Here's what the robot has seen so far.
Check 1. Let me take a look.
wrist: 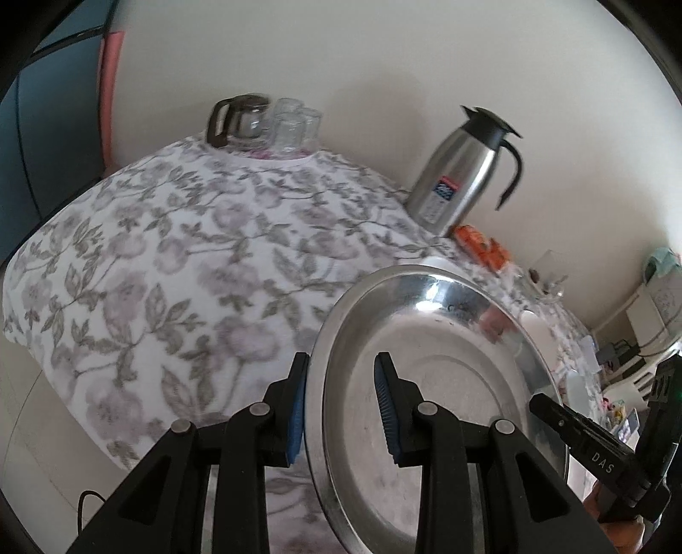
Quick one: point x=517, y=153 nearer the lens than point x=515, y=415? nope
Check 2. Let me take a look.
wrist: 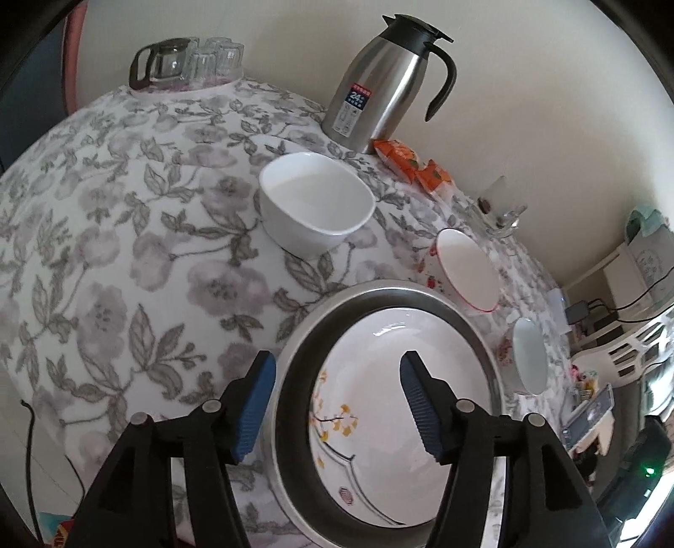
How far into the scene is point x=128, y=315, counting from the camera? about 0.170 meters
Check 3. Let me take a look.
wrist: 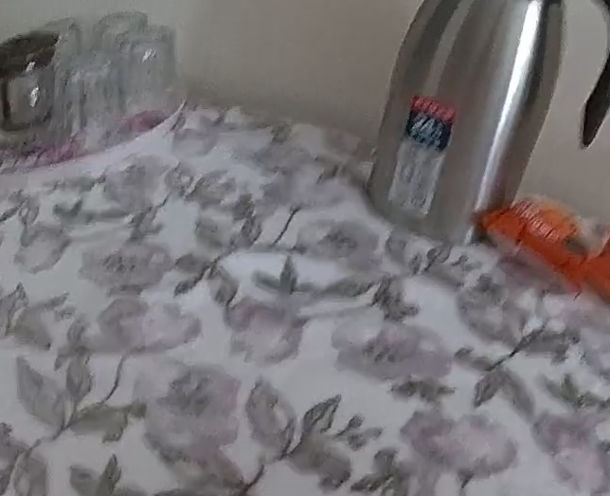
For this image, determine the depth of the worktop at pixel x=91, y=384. about 0.332 meters
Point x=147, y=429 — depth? about 0.309 meters
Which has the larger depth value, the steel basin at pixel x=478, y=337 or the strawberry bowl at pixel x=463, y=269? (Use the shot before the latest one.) the strawberry bowl
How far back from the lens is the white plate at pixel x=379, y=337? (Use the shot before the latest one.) about 0.197 meters
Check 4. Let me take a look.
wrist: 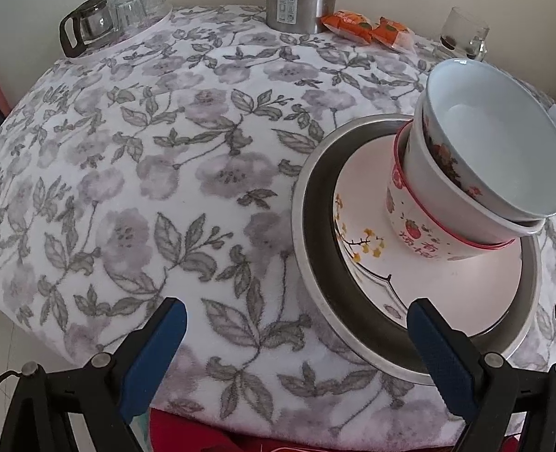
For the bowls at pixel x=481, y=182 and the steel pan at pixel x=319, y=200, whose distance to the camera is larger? the steel pan
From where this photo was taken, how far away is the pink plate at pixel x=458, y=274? about 0.190 meters
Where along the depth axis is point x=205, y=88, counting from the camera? about 0.342 meters
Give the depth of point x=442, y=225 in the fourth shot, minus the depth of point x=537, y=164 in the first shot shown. -0.288 meters
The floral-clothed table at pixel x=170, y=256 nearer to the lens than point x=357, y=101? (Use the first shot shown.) yep
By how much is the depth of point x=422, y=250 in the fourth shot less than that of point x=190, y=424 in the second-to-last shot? 0.128 meters
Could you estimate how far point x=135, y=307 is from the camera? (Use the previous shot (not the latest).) about 0.385 meters
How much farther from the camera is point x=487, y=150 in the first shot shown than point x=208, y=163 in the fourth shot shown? 0.077 meters
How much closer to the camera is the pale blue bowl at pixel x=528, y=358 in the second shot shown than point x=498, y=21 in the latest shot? 0.060 meters
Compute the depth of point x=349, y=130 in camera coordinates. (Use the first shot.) about 0.555 meters
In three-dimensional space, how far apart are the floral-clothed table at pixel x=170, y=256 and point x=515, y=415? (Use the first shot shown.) about 0.395 meters
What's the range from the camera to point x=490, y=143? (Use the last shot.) about 0.142 meters
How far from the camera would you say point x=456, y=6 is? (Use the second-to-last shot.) about 0.393 meters
